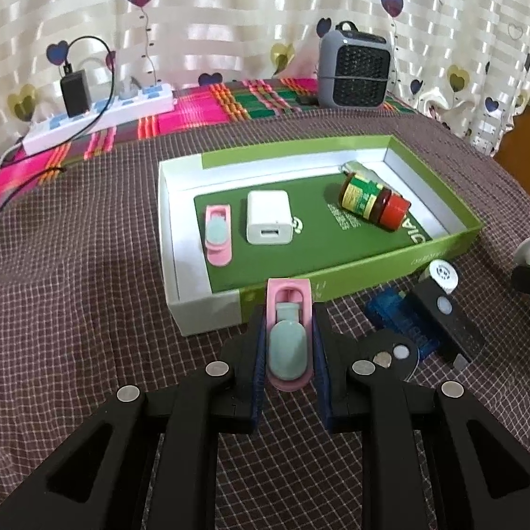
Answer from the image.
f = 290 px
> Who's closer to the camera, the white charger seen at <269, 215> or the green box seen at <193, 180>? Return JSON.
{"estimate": "white charger"}
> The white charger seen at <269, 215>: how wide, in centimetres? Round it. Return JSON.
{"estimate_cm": 3}
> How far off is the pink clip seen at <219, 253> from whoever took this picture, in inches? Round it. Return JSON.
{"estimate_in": 8}
